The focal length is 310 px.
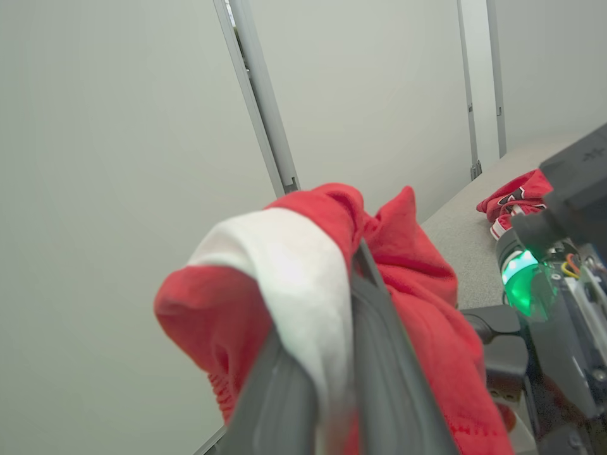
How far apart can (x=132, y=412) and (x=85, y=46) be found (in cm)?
61.7

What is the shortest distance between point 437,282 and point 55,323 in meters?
0.597

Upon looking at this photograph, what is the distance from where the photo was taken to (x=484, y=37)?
3.830 feet

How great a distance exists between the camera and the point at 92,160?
0.513 m

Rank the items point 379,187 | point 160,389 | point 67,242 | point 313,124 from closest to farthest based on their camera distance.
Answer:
point 67,242 → point 160,389 → point 313,124 → point 379,187

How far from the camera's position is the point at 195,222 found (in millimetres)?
628

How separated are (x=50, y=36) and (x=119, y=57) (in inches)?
3.51

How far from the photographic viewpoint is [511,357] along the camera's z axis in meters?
0.115

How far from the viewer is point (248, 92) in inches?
26.18

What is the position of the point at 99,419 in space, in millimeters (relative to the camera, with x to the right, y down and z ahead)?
(-342, 324, 556)

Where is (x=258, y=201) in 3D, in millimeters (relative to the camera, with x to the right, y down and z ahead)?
(-96, -58, 711)

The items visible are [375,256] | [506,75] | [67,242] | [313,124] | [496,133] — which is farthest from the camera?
[496,133]

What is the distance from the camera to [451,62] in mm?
1210

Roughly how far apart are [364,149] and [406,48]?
0.414 metres

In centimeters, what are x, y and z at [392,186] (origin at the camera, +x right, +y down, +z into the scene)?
(31.2, -14.4, 103.9)

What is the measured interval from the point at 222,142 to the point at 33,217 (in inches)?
12.66

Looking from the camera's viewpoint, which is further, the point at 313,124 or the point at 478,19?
the point at 478,19

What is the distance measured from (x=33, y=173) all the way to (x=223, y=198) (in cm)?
29.1

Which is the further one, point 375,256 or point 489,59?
point 489,59

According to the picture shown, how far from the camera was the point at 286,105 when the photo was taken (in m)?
0.727

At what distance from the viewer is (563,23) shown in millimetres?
924

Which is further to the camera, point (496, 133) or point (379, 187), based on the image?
point (496, 133)

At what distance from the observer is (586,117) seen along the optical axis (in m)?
0.995
